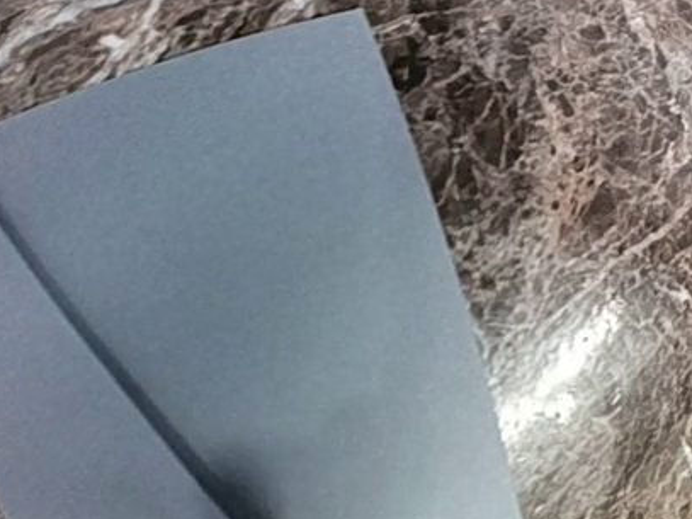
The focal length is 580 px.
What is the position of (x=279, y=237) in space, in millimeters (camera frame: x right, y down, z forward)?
(-13, -4, 115)

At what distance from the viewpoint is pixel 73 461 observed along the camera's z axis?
0.344 ft

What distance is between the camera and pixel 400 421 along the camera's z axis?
0.12 metres

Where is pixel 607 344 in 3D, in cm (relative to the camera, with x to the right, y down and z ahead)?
(6.3, 2.0, 13.0)

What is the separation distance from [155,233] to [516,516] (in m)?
0.10

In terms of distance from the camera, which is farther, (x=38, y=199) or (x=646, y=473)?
(x=646, y=473)

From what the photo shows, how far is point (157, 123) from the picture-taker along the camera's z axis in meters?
0.11

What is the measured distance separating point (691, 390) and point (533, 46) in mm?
97

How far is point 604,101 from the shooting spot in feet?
0.43

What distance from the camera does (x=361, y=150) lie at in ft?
0.39

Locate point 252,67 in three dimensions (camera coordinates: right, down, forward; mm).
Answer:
(-19, -40, 115)

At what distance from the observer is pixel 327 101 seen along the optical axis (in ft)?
0.39

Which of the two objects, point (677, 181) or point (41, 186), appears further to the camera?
point (677, 181)

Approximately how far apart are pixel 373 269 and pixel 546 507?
73 millimetres

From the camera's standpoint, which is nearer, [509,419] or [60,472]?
[60,472]

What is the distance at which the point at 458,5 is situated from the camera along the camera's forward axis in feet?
0.41

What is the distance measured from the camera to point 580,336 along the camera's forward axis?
0.13 meters

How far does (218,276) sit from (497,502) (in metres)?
0.08

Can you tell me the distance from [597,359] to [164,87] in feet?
0.38

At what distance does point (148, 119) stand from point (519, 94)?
81mm

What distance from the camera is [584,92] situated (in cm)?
13.0
